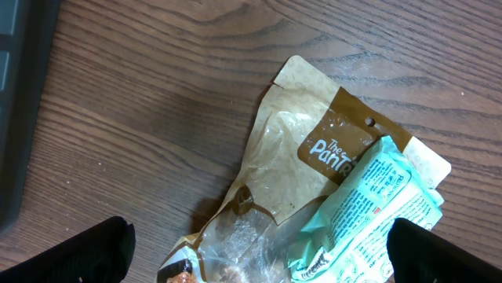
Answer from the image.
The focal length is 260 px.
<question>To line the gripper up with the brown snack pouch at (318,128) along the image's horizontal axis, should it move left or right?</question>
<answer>Right</answer>
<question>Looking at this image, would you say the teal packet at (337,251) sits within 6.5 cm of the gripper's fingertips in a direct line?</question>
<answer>No</answer>
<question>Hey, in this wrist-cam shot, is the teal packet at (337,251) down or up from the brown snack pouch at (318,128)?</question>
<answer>Down</answer>
